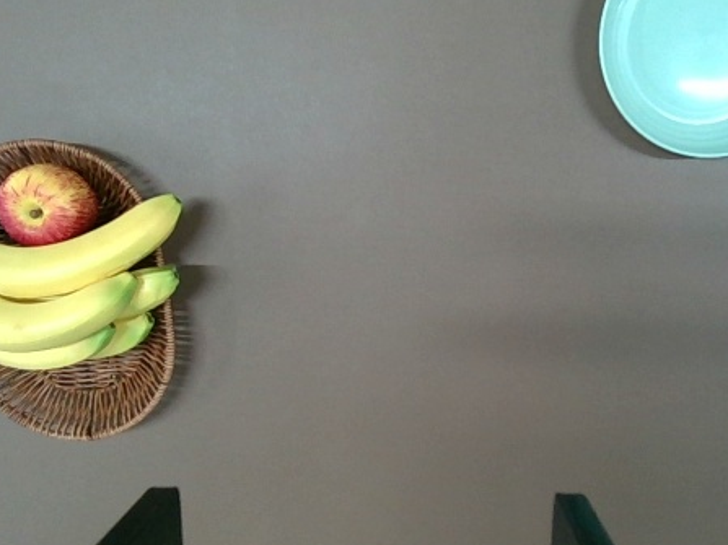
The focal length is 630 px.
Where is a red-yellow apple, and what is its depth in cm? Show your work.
Pixel: (46, 205)
Opposite edges: (38, 165), (54, 241)
Size in the image = √((54 - 38)² + (241 - 165)²) = 78 px
Physical size ≈ 6.4 cm
Depth = focal length × physical size / size in the image = 630 × 6.4 / 78 = 51.7 cm
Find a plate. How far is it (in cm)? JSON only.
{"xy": [719, 38], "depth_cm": 53.9}
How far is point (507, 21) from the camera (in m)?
0.542
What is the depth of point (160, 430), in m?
0.626
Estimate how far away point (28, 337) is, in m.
0.497
